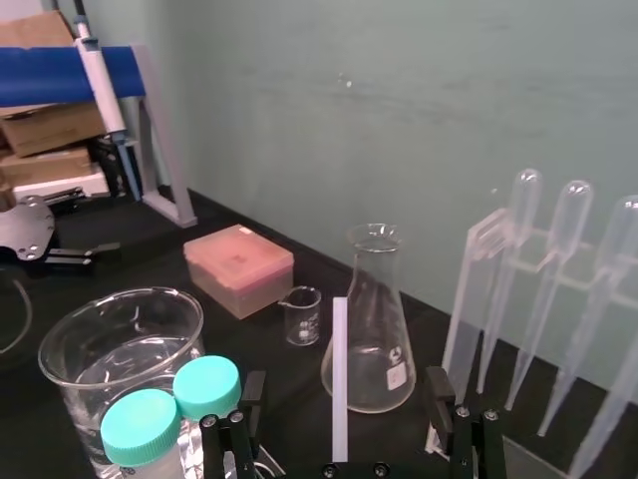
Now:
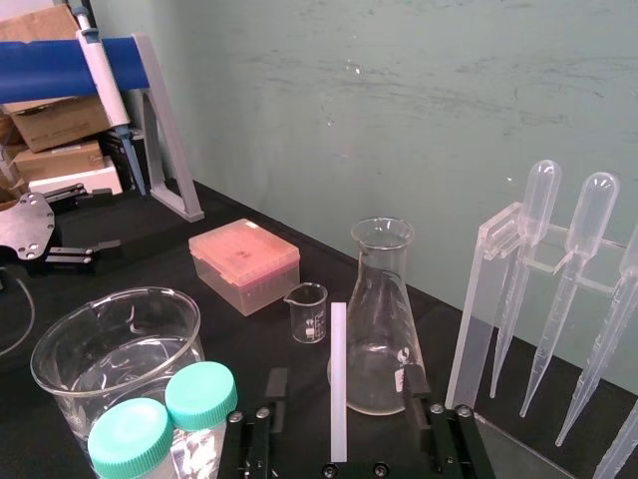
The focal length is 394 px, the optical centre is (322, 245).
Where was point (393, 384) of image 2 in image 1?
[385, 383]
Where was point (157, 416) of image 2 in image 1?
[166, 406]
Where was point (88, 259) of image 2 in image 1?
[87, 261]
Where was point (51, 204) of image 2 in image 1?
[50, 206]
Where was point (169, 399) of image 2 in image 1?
[177, 390]
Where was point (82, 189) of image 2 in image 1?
[80, 192]
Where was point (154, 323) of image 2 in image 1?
[156, 323]
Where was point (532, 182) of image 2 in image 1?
[517, 189]
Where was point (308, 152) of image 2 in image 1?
[299, 161]
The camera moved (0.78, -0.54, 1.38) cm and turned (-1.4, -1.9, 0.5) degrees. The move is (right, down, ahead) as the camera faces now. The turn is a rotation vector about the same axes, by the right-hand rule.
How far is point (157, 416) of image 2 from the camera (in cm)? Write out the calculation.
Same point in image 1: (166, 406)
Lens distortion: small
Without the rotation = (166, 406) rotated by (1.4, 1.9, -0.5) degrees = (184, 394)
Parallax in x = 184 - 157 = 27 px
Pixels from centre = 184 - 322 = -138 px
Depth = (focal length · move right - pixels from centre · move ahead) / parallax = (394 · 0.78 - (-138) · 1.38) / 27 = (307.32 - (-190.44)) / 27 = 497.76 / 27 = 18.4 cm
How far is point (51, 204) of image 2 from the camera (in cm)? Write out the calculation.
Same point in image 1: (50, 206)
Lens distortion: small
Without the rotation = (50, 206) rotated by (1.4, 1.9, -0.5) degrees = (68, 199)
Parallax in x = 68 - 51 = 17 px
Pixels from centre = 68 - 322 = -254 px
Depth = (focal length · move right - pixels from centre · move ahead) / parallax = (394 · 0.78 - (-254) · 1.38) / 17 = (307.32 - (-350.52)) / 17 = 657.84 / 17 = 38.7 cm
